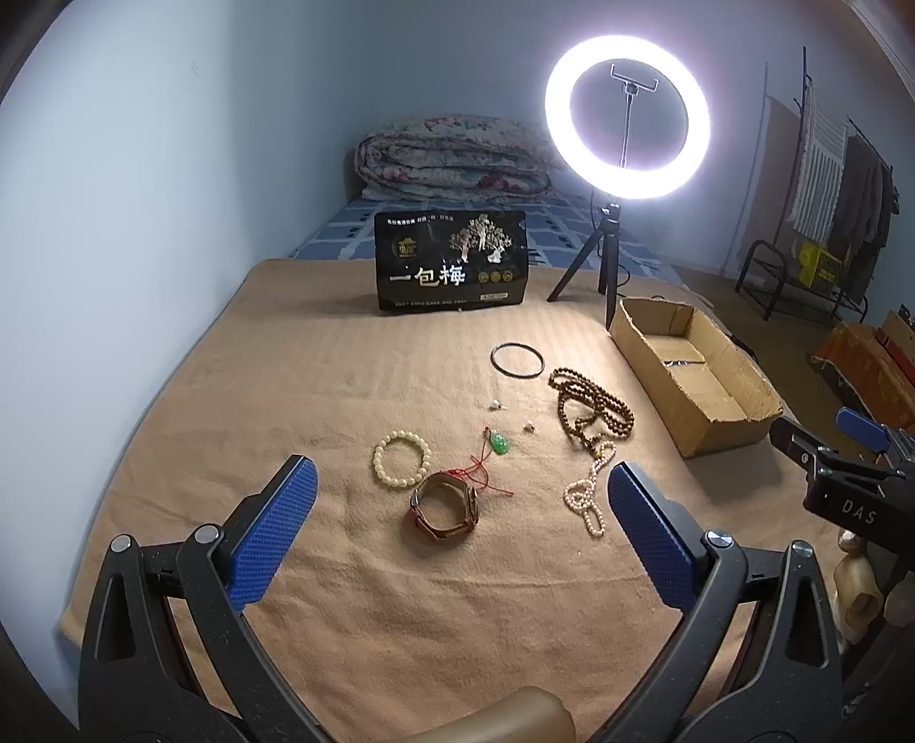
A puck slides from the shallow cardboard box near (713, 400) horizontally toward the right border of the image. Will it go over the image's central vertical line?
No.

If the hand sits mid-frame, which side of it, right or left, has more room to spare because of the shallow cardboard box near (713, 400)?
Left.

